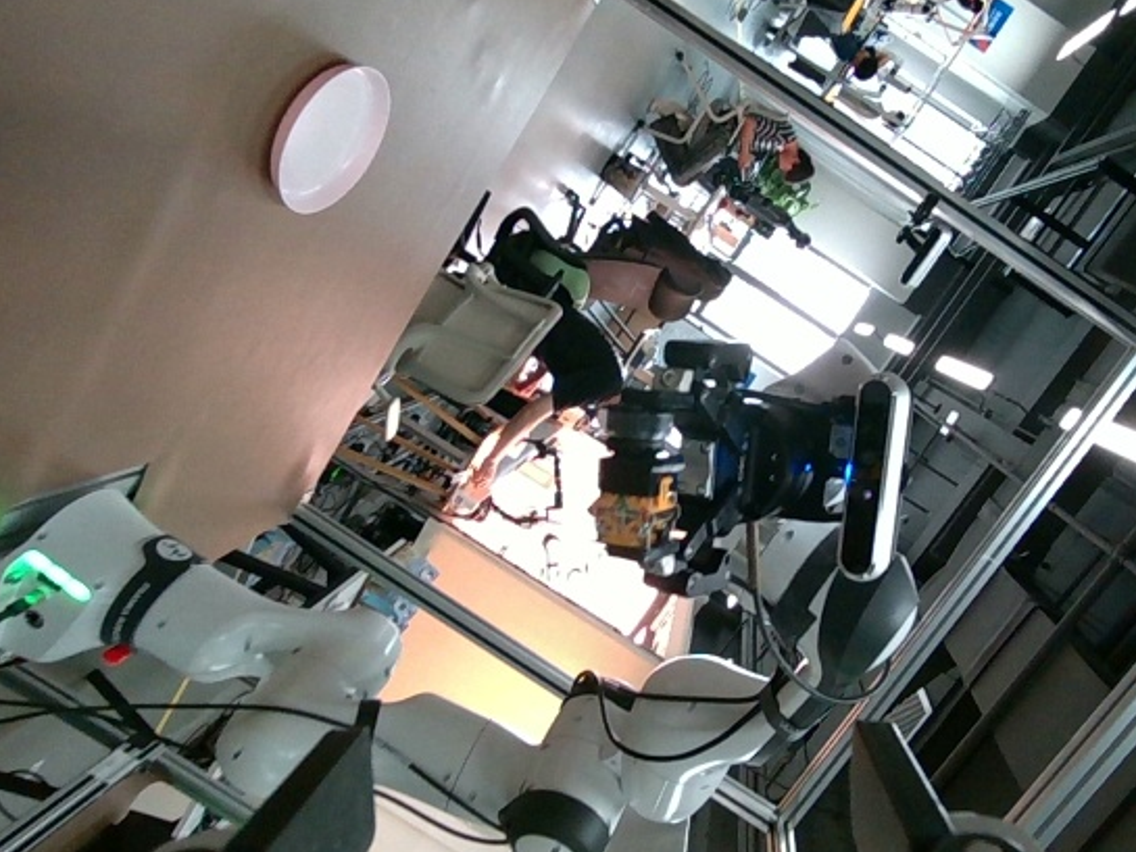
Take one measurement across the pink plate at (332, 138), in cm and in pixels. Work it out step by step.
True size ≈ 18.0 cm
Edges: (288, 209), (367, 67)
Size in the image = sqrt((367 - 288)^2 + (209 - 67)^2) = 162 px
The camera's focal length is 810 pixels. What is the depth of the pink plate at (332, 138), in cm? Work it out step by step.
Depth = focal length * true size / size in the image = 810 * 18.0 / 162 = 90.0 cm
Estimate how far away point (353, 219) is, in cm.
108.6
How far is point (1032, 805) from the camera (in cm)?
103.6
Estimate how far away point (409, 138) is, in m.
1.10
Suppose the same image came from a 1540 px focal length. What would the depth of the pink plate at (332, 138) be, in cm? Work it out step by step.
Depth = focal length * true size / size in the image = 1540 * 18.0 / 162 = 171.1 cm
